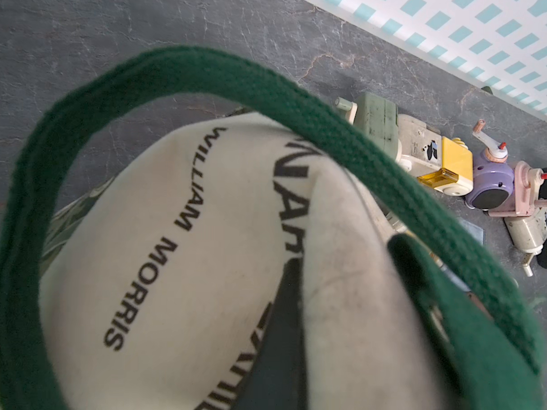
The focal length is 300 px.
Q1. Where along the depth axis is pixel (524, 131), counting from the camera?
(A) 29 centimetres
(B) 6 centimetres
(C) 13 centimetres
(D) 64 centimetres
A1. D

Q2. For my depth test, please say which of pixel (336, 75) and pixel (480, 216) is the farther object.
(A) pixel (336, 75)
(B) pixel (480, 216)
A2. B

Q3. Tell me the distance from the viewpoint to pixel (424, 146).
(A) 39 centimetres
(B) 56 centimetres
A3. A

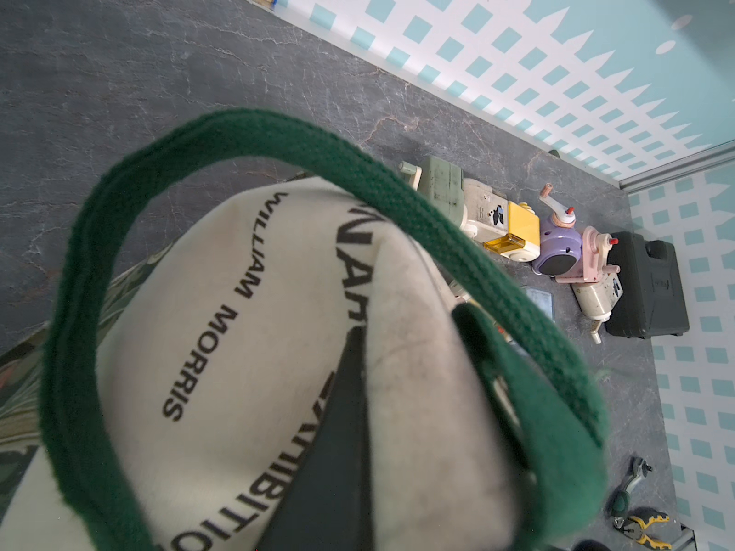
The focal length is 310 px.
Q4. Where along the depth axis is pixel (24, 498), counting from the camera?
(A) 21 centimetres
(B) 10 centimetres
A4. B

Q5. For my depth test, please say which of pixel (724, 268) and pixel (516, 162) is the farther object.
(A) pixel (516, 162)
(B) pixel (724, 268)
A5. B

Q6. Tell me the distance from the viewpoint to pixel (581, 168).
(A) 108 centimetres
(B) 71 centimetres
(C) 165 centimetres
(D) 47 centimetres
A6. B

